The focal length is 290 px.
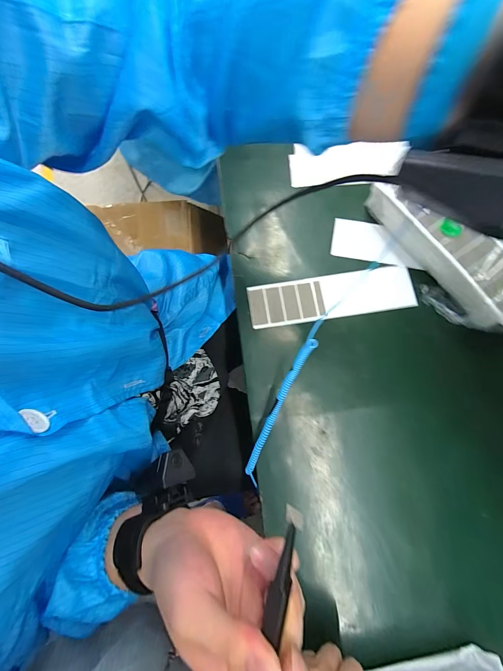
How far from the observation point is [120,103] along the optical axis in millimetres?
189

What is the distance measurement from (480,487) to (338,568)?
18.8 centimetres

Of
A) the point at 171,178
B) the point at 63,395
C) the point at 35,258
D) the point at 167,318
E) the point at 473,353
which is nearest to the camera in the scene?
the point at 35,258

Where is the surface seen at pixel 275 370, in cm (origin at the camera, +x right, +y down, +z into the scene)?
(3.1, 4.4, 38.3)

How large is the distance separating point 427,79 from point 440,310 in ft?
0.95

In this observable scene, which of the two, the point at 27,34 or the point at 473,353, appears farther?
the point at 473,353

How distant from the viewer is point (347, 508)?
13.47 inches

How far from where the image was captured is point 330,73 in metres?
0.16

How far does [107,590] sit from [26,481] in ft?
0.45

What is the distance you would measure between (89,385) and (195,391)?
0.715 ft

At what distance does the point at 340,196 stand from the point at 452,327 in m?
0.24

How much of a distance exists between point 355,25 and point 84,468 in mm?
323

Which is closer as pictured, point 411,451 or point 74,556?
point 74,556

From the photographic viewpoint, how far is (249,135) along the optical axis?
0.23 m

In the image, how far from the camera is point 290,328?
1.276ft

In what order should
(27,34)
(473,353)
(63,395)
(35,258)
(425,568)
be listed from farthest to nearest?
(473,353) → (425,568) → (63,395) → (35,258) → (27,34)

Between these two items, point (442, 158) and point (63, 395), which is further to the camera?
point (63, 395)

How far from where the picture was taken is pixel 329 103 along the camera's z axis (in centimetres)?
17.3

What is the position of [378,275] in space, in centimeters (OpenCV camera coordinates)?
(17.1, -8.1, 39.8)

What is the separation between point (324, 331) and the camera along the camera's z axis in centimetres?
38.3

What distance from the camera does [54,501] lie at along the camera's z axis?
0.678 ft

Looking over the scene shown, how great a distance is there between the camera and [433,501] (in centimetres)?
34.4

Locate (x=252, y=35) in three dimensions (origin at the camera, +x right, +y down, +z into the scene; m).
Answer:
(0.001, -0.176, 0.170)
